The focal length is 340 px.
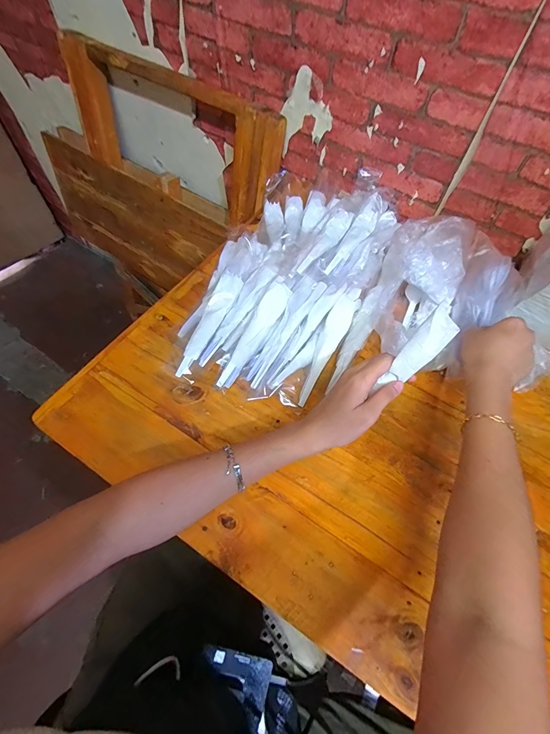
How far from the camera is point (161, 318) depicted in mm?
469

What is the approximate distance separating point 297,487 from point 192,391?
0.17 m

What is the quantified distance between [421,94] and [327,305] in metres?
0.32

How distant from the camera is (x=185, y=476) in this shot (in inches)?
12.55

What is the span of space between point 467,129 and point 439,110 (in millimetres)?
46

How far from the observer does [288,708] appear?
0.37 m

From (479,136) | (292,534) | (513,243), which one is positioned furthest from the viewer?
(513,243)

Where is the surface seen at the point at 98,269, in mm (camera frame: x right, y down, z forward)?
(-744, -414, 1420)

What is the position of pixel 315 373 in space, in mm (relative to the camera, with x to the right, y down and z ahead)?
(52, 8, 428)

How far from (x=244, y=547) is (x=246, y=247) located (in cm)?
38.4

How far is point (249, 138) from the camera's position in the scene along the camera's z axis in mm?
602

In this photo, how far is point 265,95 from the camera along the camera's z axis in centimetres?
58.6

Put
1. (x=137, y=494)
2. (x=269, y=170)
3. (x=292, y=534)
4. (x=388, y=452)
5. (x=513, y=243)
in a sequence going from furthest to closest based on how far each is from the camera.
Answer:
(x=269, y=170) → (x=513, y=243) → (x=388, y=452) → (x=292, y=534) → (x=137, y=494)

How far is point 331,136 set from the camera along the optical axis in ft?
1.85

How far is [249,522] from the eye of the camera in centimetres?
35.1

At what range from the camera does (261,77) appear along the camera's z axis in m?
0.55

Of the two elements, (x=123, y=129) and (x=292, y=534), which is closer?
(x=292, y=534)

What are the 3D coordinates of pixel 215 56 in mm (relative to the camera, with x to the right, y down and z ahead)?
(-101, -526, 570)

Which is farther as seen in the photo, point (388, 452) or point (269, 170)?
point (269, 170)

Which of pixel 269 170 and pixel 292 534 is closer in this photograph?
pixel 292 534

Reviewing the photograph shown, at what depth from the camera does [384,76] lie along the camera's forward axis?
1.527 ft

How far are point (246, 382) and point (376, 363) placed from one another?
165 millimetres
